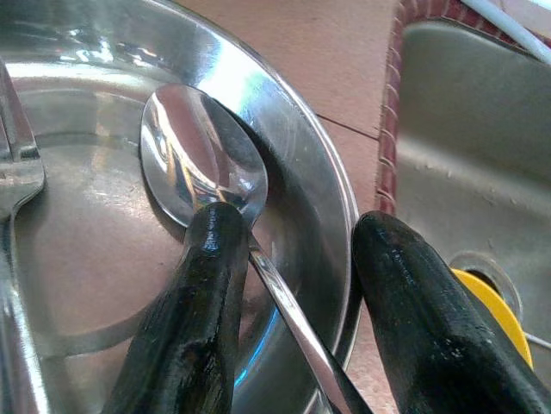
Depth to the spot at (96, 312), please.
About 10.2 centimetres from the camera.
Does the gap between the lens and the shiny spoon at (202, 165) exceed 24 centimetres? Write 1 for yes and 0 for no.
0
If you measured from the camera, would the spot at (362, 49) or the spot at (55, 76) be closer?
Closer: the spot at (55, 76)
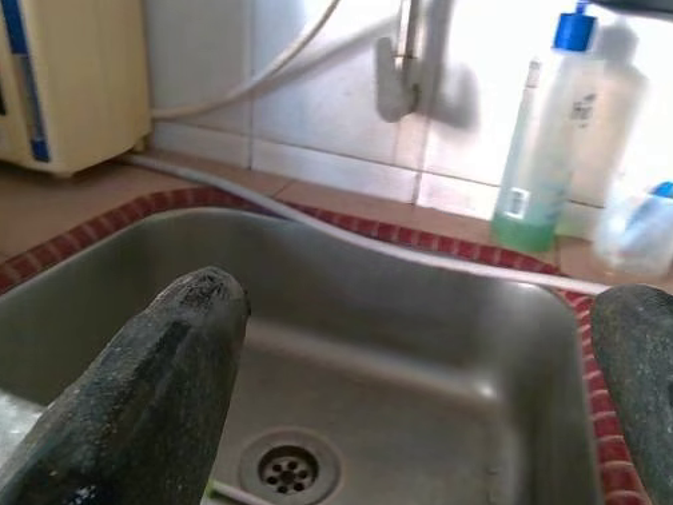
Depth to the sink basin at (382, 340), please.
About 54.2 centimetres from the camera.
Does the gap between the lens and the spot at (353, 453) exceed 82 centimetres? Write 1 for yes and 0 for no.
0
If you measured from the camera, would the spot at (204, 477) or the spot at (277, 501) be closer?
Closer: the spot at (204, 477)
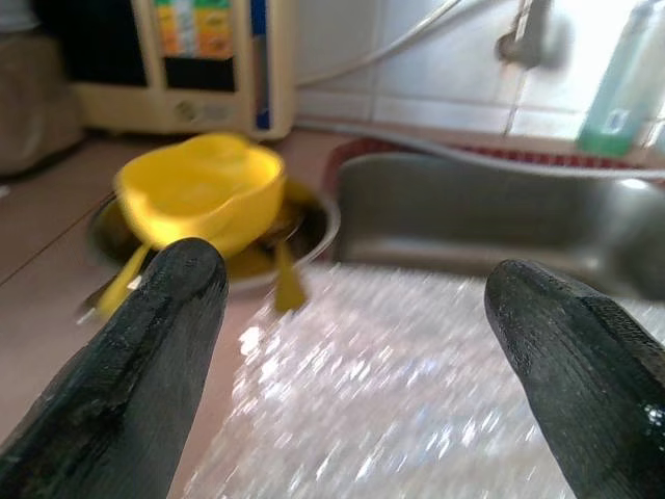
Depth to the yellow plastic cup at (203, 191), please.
About 31.8 centimetres from the camera.
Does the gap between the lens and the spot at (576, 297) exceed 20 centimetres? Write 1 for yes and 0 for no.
0
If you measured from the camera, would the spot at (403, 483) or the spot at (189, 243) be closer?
Closer: the spot at (189, 243)
